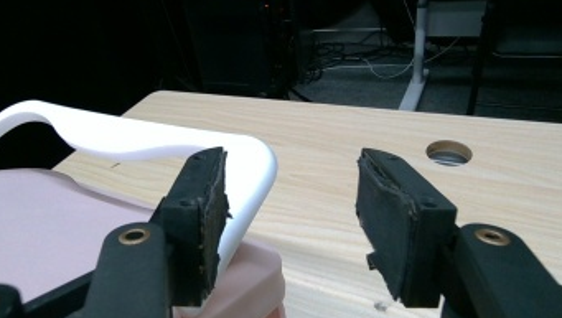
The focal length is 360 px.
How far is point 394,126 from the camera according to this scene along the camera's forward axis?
19.56 inches

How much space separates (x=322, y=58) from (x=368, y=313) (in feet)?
6.448

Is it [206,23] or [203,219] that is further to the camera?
[206,23]

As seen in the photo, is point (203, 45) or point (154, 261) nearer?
point (154, 261)

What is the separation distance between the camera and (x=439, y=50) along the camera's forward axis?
5.825 feet

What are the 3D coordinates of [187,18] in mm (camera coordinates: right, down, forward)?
(-411, -611, 1529)

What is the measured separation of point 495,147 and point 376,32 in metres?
1.849

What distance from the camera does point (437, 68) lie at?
5.944 ft

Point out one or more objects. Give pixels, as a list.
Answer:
- lid (18, 221)

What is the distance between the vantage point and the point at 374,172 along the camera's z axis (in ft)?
0.310

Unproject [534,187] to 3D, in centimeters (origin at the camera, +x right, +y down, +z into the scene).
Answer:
(25.8, 2.8, 37.8)

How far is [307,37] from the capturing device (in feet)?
5.960

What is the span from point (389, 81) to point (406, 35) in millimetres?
363

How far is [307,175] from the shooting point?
0.444 meters

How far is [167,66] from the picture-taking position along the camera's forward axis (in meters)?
1.454

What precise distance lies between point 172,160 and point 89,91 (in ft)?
2.855

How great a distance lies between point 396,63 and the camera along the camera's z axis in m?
1.923

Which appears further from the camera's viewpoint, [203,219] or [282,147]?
[282,147]
